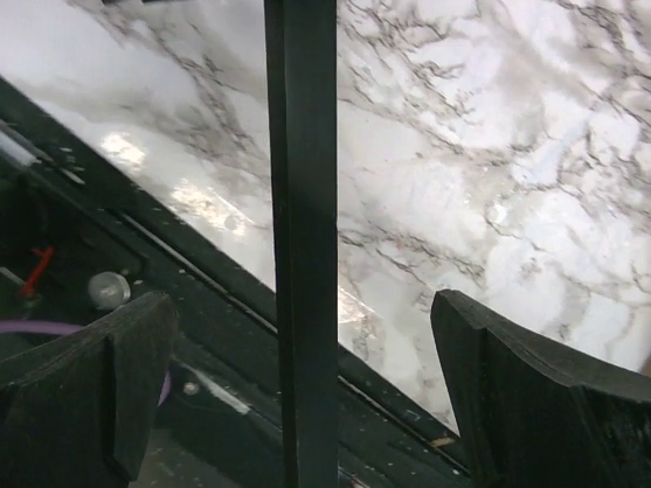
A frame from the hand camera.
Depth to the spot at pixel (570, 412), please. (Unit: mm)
69 mm
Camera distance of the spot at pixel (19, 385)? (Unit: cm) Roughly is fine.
8 cm
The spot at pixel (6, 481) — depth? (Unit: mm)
69 mm
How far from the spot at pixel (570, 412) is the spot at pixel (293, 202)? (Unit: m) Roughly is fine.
0.12 m
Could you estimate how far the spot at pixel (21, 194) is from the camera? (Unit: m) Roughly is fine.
0.32 m
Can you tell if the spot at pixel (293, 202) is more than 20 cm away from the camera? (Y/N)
N
